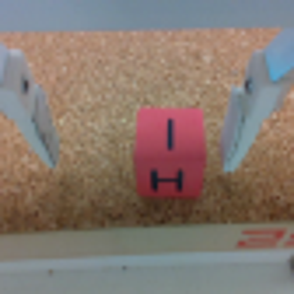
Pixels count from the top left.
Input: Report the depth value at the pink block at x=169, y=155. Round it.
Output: 18 cm.
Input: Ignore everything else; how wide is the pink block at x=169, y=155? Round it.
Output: 3 cm.
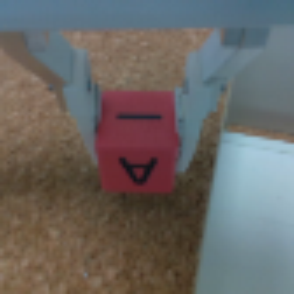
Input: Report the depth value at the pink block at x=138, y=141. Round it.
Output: 18 cm.
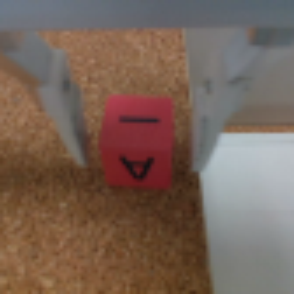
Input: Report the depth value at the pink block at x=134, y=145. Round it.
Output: 17 cm.
